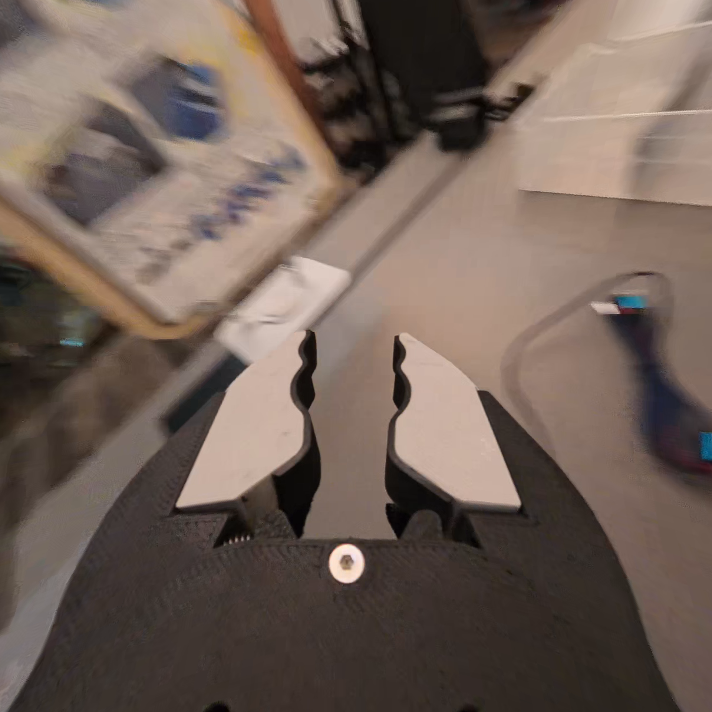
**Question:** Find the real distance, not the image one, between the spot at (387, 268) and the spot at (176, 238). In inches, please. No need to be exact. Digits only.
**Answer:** 12

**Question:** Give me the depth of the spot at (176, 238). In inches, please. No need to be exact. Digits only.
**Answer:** 13

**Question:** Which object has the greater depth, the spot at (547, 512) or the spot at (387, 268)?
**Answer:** spot at (387, 268)

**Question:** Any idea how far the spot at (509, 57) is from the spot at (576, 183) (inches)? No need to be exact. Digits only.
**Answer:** 129

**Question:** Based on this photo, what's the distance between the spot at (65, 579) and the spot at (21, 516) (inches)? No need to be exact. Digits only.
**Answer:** 79

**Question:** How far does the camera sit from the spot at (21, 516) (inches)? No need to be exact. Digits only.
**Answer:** 64

